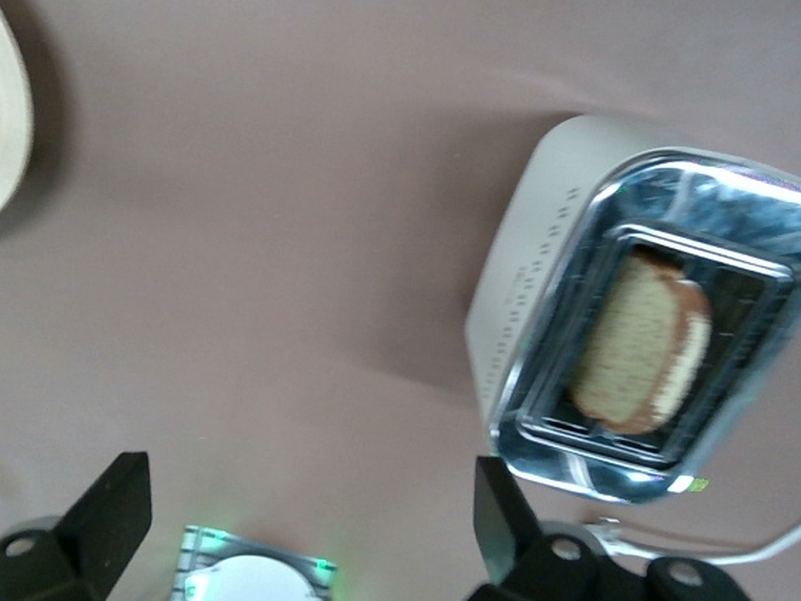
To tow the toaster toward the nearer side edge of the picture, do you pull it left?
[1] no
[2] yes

[1]

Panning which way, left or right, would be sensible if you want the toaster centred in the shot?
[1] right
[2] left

[1]

